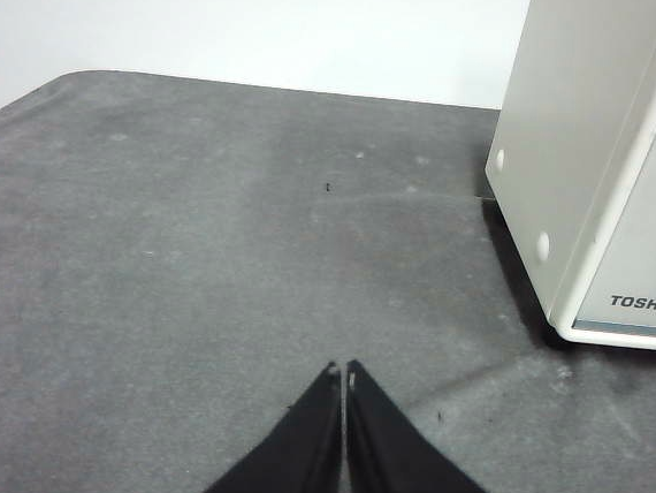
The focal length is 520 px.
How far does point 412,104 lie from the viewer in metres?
0.679

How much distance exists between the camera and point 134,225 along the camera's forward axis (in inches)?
15.13

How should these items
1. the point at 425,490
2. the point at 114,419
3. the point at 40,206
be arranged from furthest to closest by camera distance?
1. the point at 40,206
2. the point at 114,419
3. the point at 425,490

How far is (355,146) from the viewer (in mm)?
545

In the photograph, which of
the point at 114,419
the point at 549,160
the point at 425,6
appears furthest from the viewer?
the point at 425,6

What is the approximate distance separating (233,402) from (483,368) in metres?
0.137

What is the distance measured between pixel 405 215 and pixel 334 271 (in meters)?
0.103

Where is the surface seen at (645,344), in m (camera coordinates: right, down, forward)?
(0.168, 0.052, 0.273)

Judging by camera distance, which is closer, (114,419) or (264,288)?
(114,419)

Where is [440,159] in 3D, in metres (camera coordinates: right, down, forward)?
(0.115, -0.089, 0.532)

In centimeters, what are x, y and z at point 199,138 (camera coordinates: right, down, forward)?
(-12.8, -10.8, 53.0)

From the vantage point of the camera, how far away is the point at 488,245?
1.305ft

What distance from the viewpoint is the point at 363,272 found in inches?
14.04

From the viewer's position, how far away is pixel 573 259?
0.842 ft

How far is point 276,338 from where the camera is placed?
29.7 centimetres

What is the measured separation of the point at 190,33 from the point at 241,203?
338 mm

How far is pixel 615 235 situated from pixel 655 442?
10.8 cm

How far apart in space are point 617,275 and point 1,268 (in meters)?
0.352

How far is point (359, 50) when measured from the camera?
2.155ft

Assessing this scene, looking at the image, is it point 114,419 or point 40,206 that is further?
point 40,206

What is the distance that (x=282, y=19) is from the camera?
64.1 cm

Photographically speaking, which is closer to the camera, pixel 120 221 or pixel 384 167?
pixel 120 221

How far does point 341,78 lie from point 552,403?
0.517m
